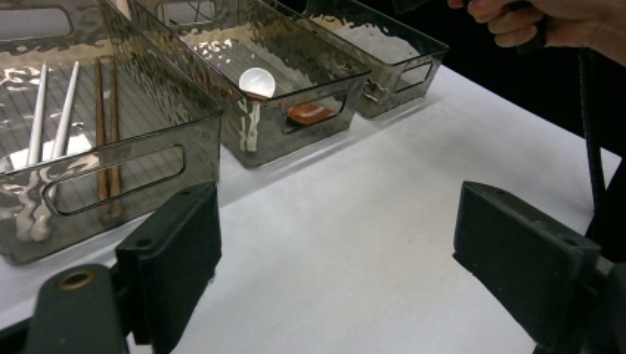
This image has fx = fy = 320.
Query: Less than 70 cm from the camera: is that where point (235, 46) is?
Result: Yep
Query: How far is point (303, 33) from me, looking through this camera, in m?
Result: Approx. 0.40 m
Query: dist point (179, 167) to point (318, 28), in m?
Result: Approx. 0.25 m
